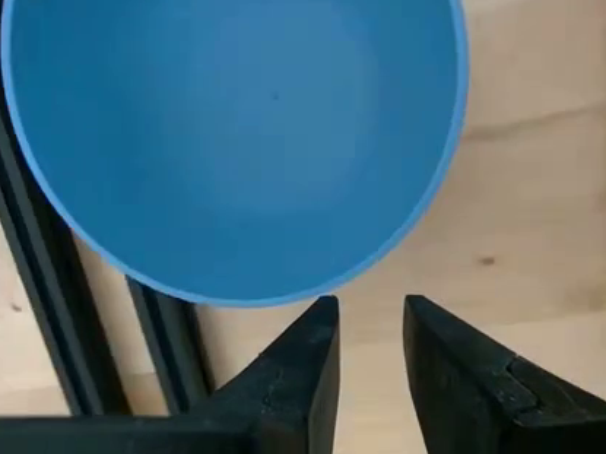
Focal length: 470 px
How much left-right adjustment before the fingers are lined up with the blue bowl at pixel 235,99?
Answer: left 5.3 cm
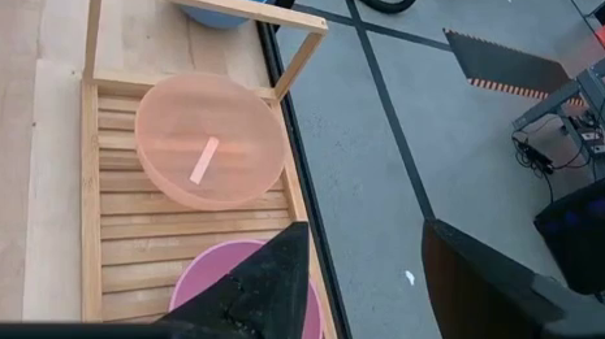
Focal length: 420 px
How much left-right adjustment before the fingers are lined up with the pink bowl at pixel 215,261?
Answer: left 11.7 cm
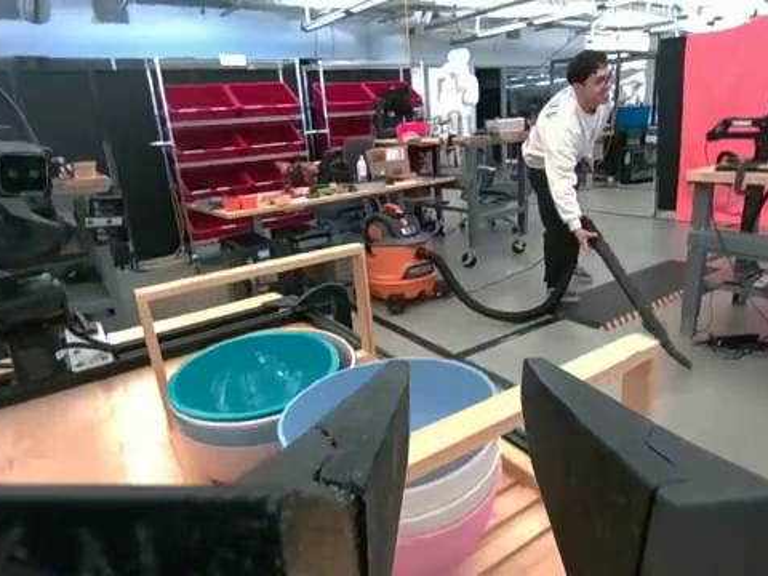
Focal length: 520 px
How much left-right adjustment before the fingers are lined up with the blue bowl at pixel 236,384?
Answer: left 18.5 cm
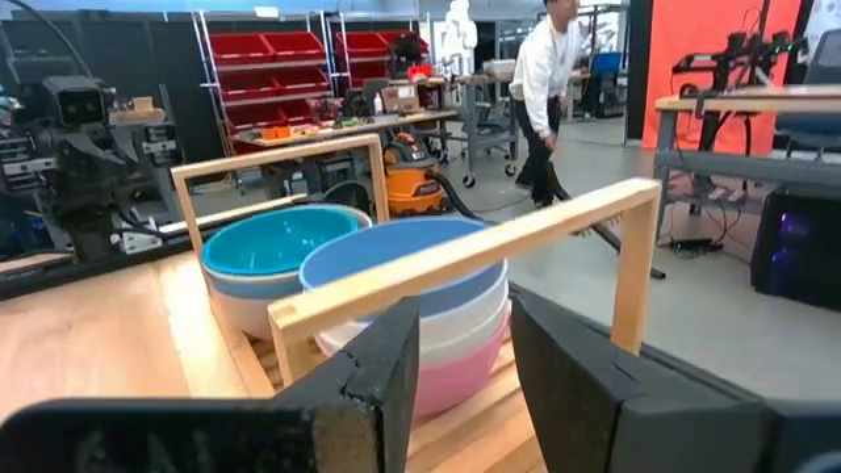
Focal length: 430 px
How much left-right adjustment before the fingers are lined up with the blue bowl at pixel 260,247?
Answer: left 19.0 cm
